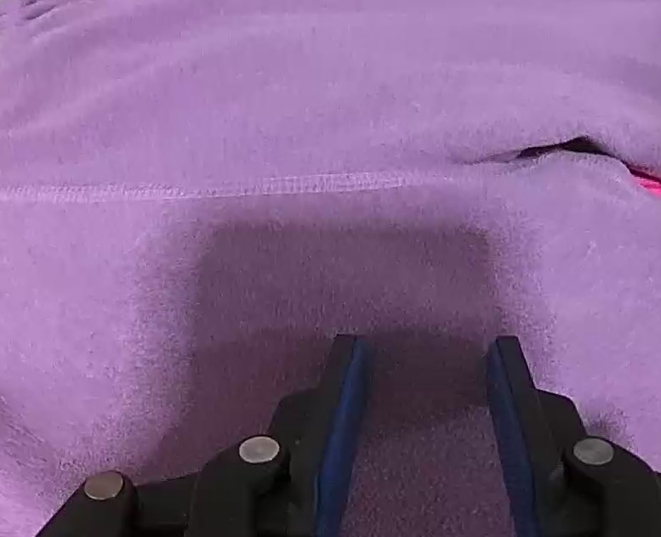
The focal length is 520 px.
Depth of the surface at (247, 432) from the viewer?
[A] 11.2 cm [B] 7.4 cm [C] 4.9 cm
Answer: [A] 11.2 cm
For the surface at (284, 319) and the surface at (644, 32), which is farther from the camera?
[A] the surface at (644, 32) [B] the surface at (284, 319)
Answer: [A] the surface at (644, 32)
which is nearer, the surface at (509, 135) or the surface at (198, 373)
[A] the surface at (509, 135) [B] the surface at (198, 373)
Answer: [B] the surface at (198, 373)
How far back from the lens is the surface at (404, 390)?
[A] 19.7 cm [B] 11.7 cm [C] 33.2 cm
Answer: [B] 11.7 cm
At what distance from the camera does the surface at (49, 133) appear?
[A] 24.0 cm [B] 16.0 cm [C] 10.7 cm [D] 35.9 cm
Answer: [B] 16.0 cm
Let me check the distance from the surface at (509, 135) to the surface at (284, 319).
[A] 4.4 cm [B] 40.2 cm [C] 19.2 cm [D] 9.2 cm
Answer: [D] 9.2 cm
